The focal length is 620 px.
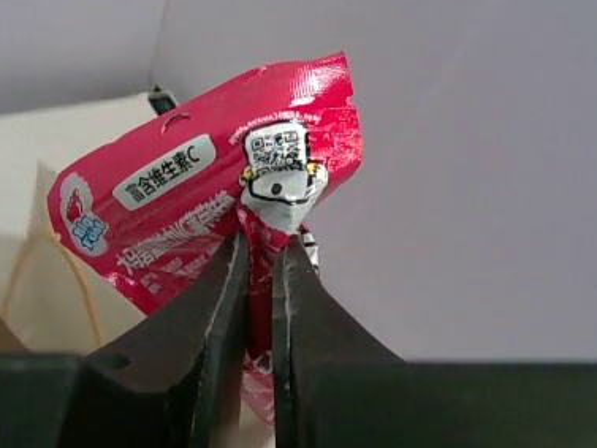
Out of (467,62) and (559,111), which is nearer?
(559,111)

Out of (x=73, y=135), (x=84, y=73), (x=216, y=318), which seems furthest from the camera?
(x=84, y=73)

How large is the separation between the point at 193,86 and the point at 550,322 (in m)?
0.525

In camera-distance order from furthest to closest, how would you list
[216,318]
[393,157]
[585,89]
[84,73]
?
1. [84,73]
2. [393,157]
3. [585,89]
4. [216,318]

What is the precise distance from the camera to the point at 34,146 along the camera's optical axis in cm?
71.5

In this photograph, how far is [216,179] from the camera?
0.134 meters

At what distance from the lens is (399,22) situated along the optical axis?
1.735ft

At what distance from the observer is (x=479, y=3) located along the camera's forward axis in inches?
18.37

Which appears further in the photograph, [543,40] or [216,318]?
[543,40]

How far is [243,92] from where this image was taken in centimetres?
13.3

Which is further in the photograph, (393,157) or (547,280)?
(393,157)

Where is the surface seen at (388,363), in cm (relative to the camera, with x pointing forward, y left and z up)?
(3.5, -0.5, -0.8)

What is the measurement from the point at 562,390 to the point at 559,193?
45.9 centimetres

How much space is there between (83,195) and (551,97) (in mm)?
383

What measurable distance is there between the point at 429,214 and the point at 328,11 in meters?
0.218

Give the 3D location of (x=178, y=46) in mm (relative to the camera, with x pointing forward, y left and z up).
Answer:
(802, 159, 234)

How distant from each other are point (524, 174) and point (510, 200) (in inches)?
0.99

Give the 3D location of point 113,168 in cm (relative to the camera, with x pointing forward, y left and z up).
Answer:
(14.6, 4.4, 1.3)

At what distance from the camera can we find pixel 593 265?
1.473 feet

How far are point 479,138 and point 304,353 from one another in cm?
45.0

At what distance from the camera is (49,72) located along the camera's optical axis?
2.532 ft

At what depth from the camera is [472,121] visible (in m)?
0.499

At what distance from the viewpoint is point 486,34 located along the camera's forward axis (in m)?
0.468
